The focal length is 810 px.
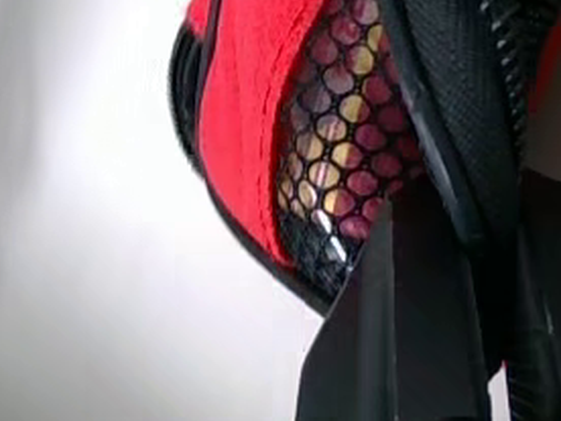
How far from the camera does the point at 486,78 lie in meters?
0.074

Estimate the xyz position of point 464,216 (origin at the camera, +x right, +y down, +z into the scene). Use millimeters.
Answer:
(18, 1, 76)

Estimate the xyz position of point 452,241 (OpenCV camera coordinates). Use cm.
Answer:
(1.6, 0.3, 7.6)

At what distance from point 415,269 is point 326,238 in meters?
0.029

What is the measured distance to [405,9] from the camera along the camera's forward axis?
0.081 meters

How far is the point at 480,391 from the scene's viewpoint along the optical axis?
2.54 inches

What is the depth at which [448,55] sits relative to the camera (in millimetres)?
76

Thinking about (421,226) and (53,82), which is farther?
(53,82)

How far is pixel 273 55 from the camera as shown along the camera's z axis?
0.105 meters

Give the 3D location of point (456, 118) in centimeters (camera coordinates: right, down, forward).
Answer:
(1.7, -0.9, 7.5)

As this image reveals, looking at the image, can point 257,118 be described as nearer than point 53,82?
Yes

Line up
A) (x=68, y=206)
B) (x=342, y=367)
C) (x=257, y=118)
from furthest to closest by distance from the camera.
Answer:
(x=68, y=206)
(x=257, y=118)
(x=342, y=367)

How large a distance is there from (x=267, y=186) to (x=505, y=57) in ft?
0.140

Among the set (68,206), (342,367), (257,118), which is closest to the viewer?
(342,367)

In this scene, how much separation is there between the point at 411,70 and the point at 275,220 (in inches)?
1.47

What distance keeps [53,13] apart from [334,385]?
0.224 m

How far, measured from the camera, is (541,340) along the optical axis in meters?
0.066

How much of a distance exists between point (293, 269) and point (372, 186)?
0.021m

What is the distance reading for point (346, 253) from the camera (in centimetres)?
9.9

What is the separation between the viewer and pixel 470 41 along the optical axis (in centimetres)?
7.4

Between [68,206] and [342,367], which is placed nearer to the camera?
[342,367]

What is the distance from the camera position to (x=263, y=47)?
0.107m
